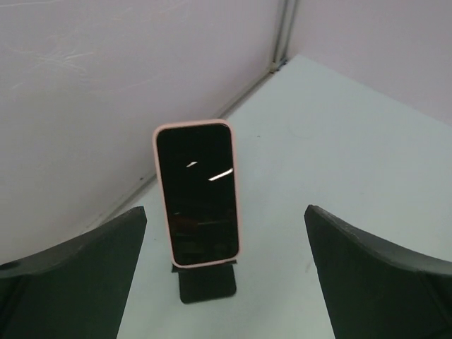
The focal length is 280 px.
- The phone's position minus the fingertip position, in camera axes x right, y down, z forward, units of centimeters: what is it?
= (-3.0, -3.6, 10.5)
